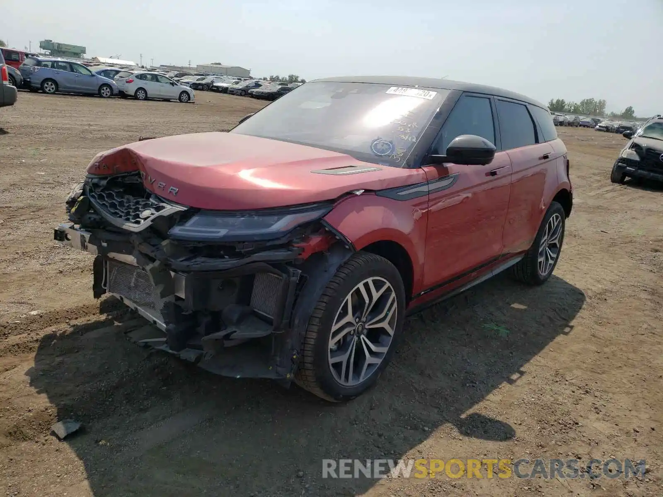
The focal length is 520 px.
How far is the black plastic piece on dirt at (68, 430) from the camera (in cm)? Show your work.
Opposite edges: (55, 435), (80, 422)
Real size ≈ 15.0 cm
Size in pixels = √((80 - 55)² + (435 - 422)²) = 28 px
Depth = focal length · real size / size in pixels = 520 · 15.0 / 28 = 278.6 cm
